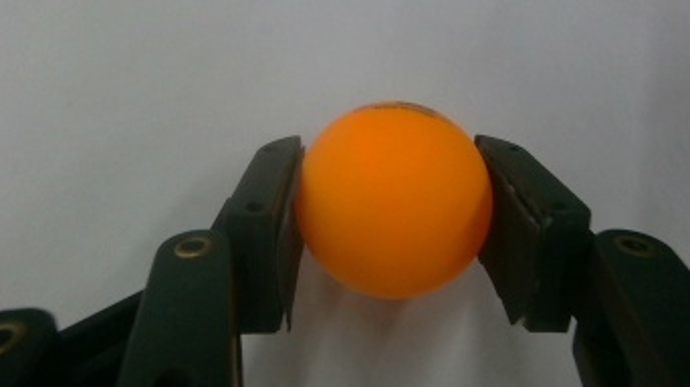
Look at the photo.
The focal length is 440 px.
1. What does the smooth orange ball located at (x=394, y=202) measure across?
34 millimeters
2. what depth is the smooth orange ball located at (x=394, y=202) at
68 millimeters
